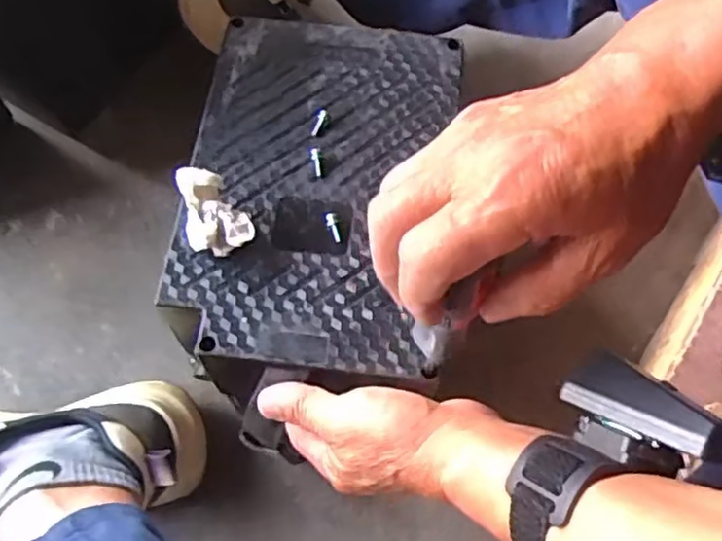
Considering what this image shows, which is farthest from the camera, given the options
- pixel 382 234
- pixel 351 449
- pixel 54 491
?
pixel 54 491

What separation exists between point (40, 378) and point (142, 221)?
0.509ft

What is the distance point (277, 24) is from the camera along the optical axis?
1.661 feet

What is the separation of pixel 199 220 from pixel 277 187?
0.195 feet

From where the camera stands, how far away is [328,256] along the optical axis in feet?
1.41

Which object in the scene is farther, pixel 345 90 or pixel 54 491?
pixel 345 90

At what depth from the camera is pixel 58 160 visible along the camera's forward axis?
632 millimetres

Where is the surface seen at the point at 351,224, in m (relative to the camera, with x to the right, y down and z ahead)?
(-0.006, -0.030, 0.439)

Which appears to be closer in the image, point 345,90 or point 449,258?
point 449,258

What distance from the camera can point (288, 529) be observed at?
50.8 centimetres

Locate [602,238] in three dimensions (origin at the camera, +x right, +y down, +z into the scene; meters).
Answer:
(0.093, -0.012, 0.264)

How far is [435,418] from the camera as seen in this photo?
345 mm

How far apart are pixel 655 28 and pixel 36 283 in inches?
19.86

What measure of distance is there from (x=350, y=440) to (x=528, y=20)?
1.201ft

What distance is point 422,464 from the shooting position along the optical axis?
33.8 centimetres

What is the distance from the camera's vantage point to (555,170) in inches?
9.76

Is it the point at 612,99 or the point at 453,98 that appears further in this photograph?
the point at 453,98

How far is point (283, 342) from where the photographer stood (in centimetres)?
40.8

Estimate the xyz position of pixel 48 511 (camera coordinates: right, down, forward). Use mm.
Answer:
(-176, 135, 386)

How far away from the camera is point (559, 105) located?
0.865 ft

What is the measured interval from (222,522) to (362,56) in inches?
13.94

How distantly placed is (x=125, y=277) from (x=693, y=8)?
1.540 feet

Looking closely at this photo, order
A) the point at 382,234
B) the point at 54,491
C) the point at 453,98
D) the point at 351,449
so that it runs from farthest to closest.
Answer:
the point at 453,98, the point at 54,491, the point at 351,449, the point at 382,234
